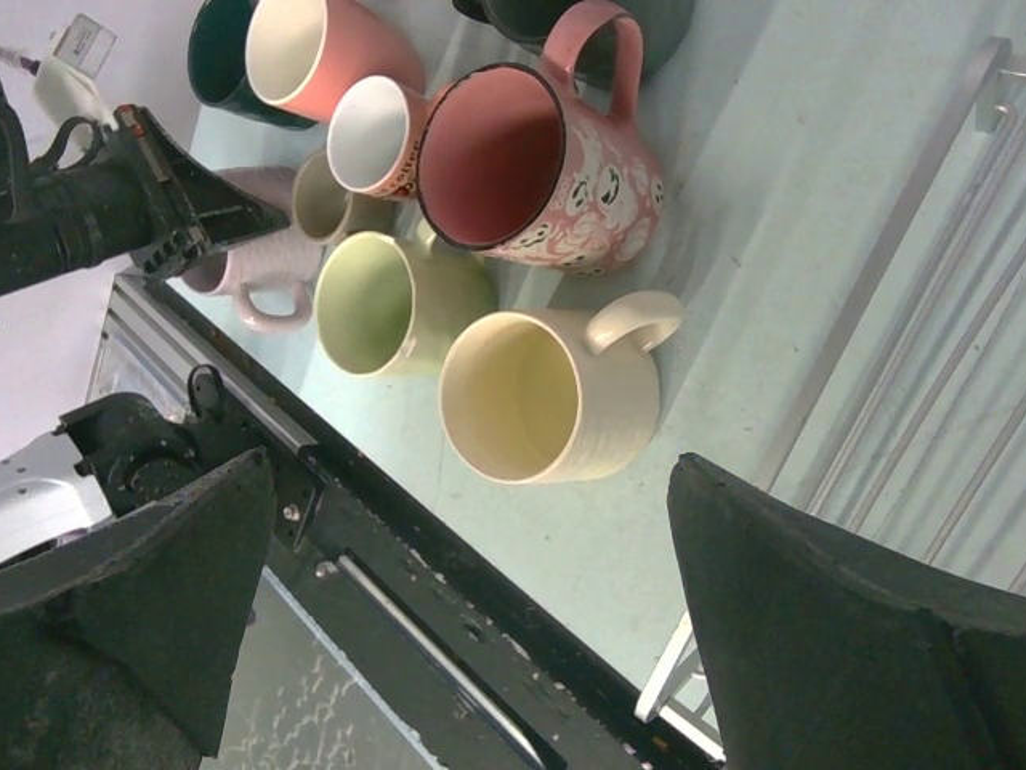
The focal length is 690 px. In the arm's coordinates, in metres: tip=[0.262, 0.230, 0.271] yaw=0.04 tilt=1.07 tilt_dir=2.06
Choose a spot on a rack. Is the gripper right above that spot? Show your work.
Rack: pixel (1012, 76)
Going straight down, the gripper lands at: (779, 425)
Gap right in the picture ≈ 0.096 m
Gap up in the picture ≈ 0.134 m
Picture right, in the arm's axes = (cos(yaw), sin(yaw)) = (cos(0.04), sin(0.04)) = (0.999, 0.040)
Picture up, in the arm's axes = (-sin(yaw), cos(yaw)) = (-0.040, 0.999)
Move = gap right × picture right + gap up × picture up = 0.096 × (0.999, 0.040) + 0.134 × (-0.040, 0.999) = (0.091, 0.138) m
Target = tip + move = (0.262, 0.230) + (0.091, 0.138) = (0.353, 0.368) m
Length of the move = √(0.091² + 0.138²) = 0.165 m
Lined up (within 0.02 m)? 0.165 ≥ 0.02, so no
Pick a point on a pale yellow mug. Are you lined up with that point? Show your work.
Pale yellow mug: pixel (549, 389)
Going straight down, the gripper lands at: (779, 425)
Gap right in the picture ≈ -0.138 m
Gap up in the picture ≈ 0.020 m
Picture right, in the arm's axes = (cos(yaw), sin(yaw)) = (cos(0.04), sin(0.04)) = (0.999, 0.040)
Picture up, in the arm's axes = (-sin(yaw), cos(yaw)) = (-0.040, 0.999)
Move = gap right × picture right + gap up × picture up = -0.138 × (0.999, 0.040) + 0.020 × (-0.040, 0.999) = (-0.139, 0.014) m
Target = tip + move = (0.262, 0.230) + (-0.139, 0.014) = (0.123, 0.244) m
Length of the move = √((-0.139)² + 0.014²) = 0.140 m
Lined up (within 0.02 m)? 0.140 ≥ 0.02, so no
